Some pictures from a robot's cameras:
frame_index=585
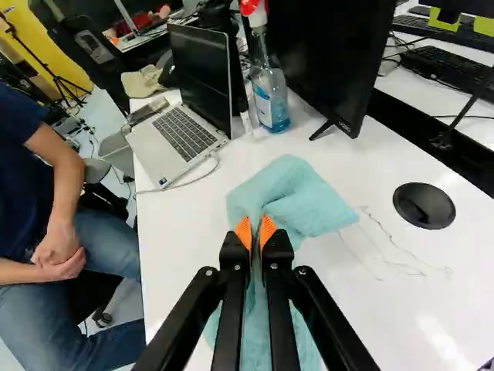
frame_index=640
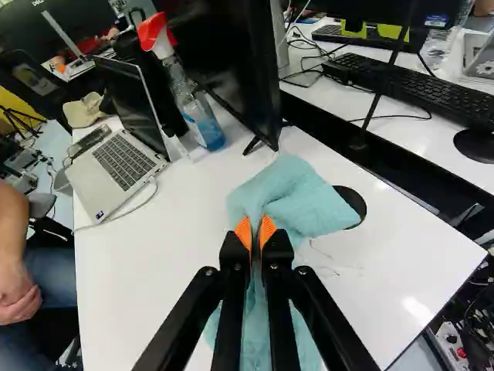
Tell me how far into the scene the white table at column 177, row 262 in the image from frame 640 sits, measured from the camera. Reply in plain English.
The range from the camera to the white table at column 177, row 262 in the image from frame 640 is 0.341 meters.
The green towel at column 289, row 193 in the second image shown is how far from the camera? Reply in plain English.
The green towel at column 289, row 193 in the second image shown has a depth from the camera of 0.214 meters.
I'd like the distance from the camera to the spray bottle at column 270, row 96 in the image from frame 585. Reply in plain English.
The spray bottle at column 270, row 96 in the image from frame 585 lies at roughly 0.398 meters from the camera.
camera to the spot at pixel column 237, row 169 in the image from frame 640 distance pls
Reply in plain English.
From where the picture was taken, the spot at pixel column 237, row 169 in the image from frame 640 is about 0.438 meters away.
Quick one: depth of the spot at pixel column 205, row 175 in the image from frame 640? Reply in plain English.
The camera sees the spot at pixel column 205, row 175 in the image from frame 640 at a depth of 0.449 meters.
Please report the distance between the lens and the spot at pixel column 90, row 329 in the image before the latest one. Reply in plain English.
The spot at pixel column 90, row 329 in the image before the latest one lies at roughly 1.019 meters from the camera.
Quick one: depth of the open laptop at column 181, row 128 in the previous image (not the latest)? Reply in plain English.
The camera is separated from the open laptop at column 181, row 128 in the previous image (not the latest) by 0.559 meters.
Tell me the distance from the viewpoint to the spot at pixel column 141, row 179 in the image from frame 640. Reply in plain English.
The z-distance from the camera to the spot at pixel column 141, row 179 in the image from frame 640 is 0.472 meters.
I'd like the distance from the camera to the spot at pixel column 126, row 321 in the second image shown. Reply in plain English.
Measured from the camera, the spot at pixel column 126, row 321 in the second image shown is 0.301 meters away.
